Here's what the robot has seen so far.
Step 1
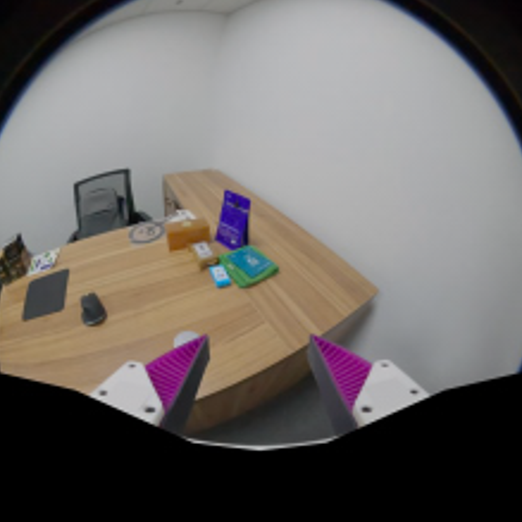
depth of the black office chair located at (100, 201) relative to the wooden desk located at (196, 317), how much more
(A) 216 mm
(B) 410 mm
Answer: B
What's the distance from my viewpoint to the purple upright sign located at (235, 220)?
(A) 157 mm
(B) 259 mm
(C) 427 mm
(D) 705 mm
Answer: D
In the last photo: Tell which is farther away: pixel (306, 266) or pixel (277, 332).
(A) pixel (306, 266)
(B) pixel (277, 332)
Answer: A
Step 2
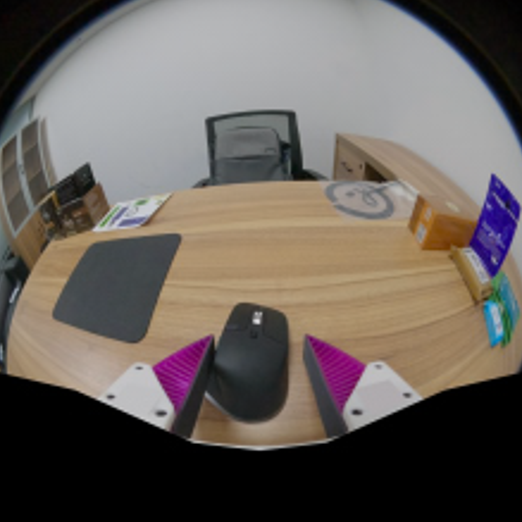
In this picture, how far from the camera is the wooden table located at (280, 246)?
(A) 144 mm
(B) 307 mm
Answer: B
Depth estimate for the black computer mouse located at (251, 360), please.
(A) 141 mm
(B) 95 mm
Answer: A
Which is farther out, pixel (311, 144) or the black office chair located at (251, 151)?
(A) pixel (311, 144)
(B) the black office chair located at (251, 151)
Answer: A
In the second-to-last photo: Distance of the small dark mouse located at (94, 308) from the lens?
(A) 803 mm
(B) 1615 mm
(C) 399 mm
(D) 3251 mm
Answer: C
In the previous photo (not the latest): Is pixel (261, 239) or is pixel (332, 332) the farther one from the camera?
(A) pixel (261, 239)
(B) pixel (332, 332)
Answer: A
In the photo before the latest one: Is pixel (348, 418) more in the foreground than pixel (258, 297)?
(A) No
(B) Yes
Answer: B
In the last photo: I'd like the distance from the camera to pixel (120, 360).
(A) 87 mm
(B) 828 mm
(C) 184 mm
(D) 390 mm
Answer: C
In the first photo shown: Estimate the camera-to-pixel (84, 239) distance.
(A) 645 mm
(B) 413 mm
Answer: A
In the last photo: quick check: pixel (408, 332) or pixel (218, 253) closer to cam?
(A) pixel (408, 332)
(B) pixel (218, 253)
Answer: A
